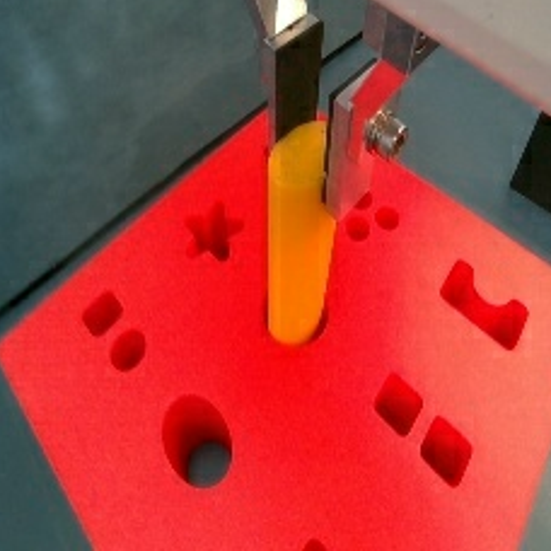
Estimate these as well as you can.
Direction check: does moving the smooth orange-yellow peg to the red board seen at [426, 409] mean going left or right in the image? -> right
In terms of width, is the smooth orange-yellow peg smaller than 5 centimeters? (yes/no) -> yes
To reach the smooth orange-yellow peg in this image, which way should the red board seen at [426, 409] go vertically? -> up
